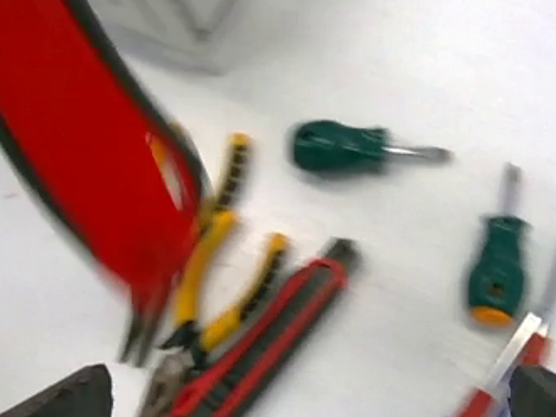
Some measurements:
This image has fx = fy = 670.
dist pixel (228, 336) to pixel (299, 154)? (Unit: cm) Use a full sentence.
Pixel (228, 336) and pixel (299, 154) are 11.8 centimetres apart.
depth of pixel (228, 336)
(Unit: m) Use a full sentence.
In camera coordinates, pixel (228, 336) has a depth of 0.401 metres.
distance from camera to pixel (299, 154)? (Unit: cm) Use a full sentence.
Pixel (299, 154) appears at a camera distance of 40.7 centimetres.
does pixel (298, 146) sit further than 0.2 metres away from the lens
Yes
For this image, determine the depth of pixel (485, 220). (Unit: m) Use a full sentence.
The range from the camera to pixel (485, 220) is 0.364 metres.
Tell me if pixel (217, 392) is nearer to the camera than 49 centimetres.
Yes
